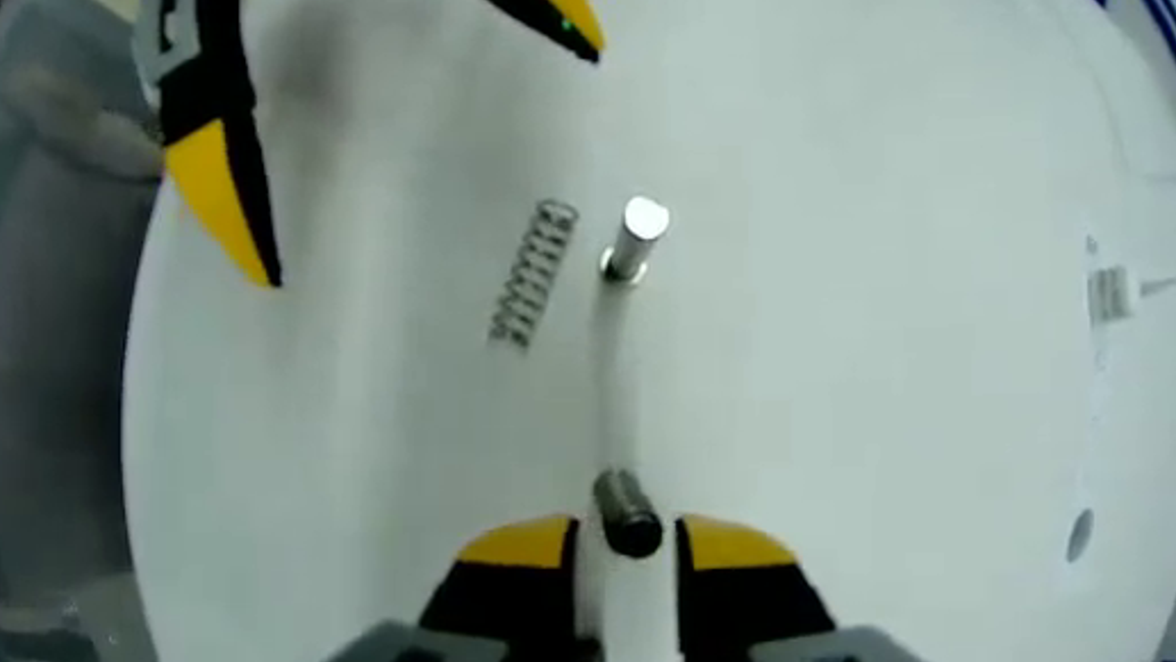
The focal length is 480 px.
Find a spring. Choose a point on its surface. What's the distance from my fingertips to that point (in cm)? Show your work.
Where the fingertips would meet: at (643, 511), depth ≈ 12.5 cm
Spring: at (522, 301), depth ≈ 17.1 cm
Forward = object depth − fingertip depth = 17.1 − 12.5 = 4.6 cm
Right of the fingertips ≈ -4.3 cm
Down from the fingertips ≈ -5.9 cm
Straight-line distance = √(forward² + right² + down²) = √(4.6² + (-4.3)² + (-5.9)²) = 8.6 cm
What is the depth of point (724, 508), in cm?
16.8
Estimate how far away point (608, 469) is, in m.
0.165
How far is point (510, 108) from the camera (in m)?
0.186
